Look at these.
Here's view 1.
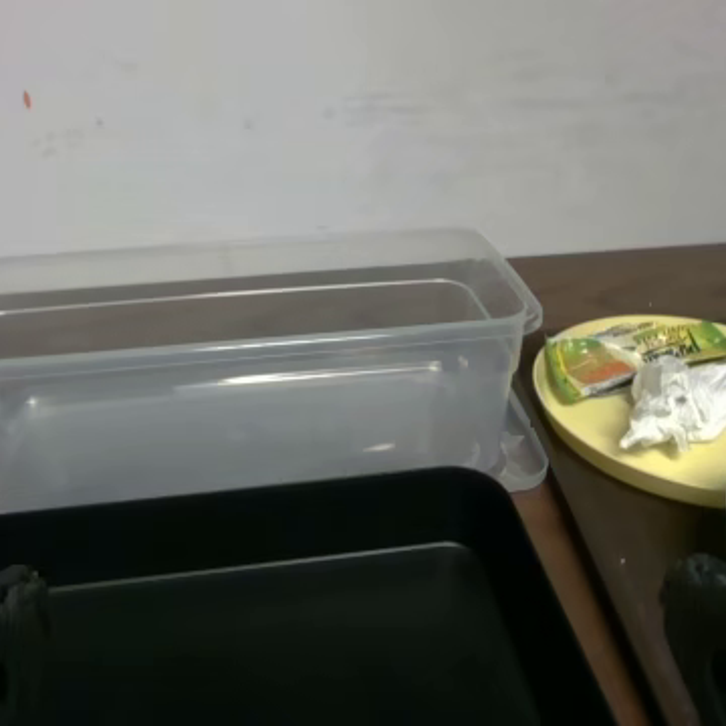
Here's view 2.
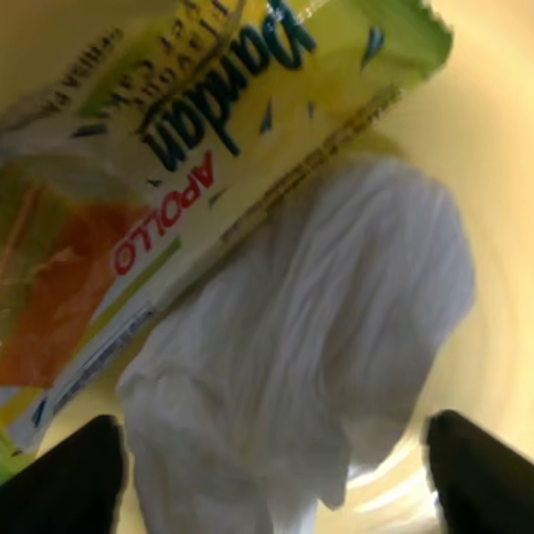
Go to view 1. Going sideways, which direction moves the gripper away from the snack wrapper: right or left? left
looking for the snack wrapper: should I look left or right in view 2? left
